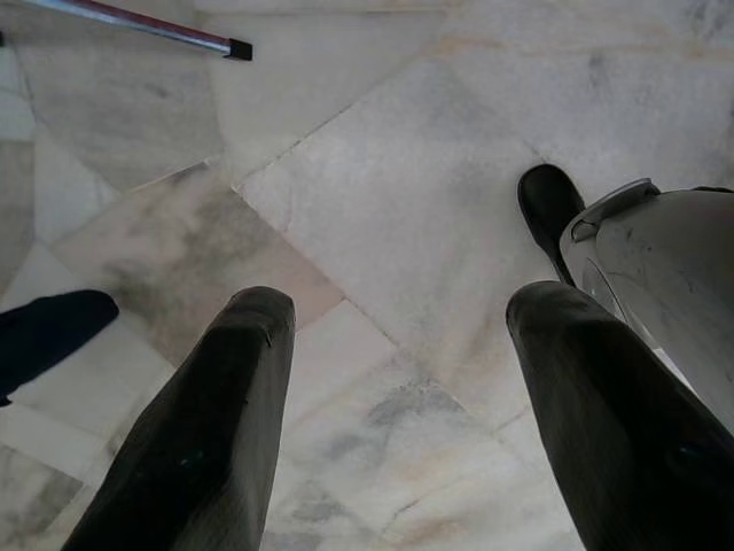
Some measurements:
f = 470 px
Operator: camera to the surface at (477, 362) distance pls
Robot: ~660 mm
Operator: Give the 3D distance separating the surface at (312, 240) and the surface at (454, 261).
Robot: ~200 mm
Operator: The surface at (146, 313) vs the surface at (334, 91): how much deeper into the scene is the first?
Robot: ~138 mm
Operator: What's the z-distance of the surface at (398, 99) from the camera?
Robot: ~594 mm
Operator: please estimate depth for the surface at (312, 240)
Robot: ~656 mm
